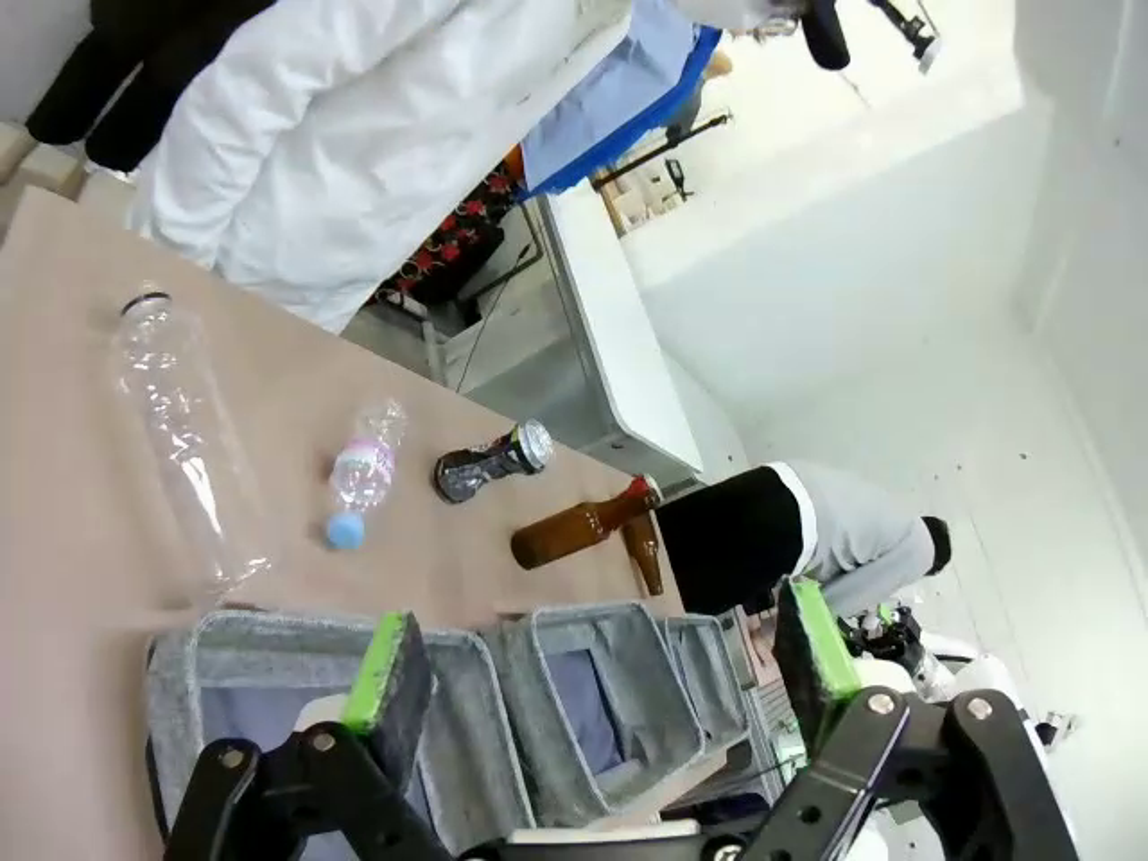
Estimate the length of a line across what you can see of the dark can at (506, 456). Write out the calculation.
True size ≈ 13.7 cm
Edge pixels: (434, 486), (549, 440)
Size in pixels = √((549 − 434)² + (486 − 440)²) = 124 px
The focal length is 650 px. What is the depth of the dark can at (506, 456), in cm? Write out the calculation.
Distance = focal length × true size ÷ size in pixels = 650 × 13.7 ÷ 124 = 71.8 cm
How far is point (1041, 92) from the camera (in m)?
1.618
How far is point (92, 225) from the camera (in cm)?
40.9
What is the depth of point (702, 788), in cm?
196.3
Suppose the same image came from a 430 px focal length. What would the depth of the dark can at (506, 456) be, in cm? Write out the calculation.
Distance = focal length × true size ÷ size in pixels = 430 × 13.7 ÷ 124 = 47.5 cm
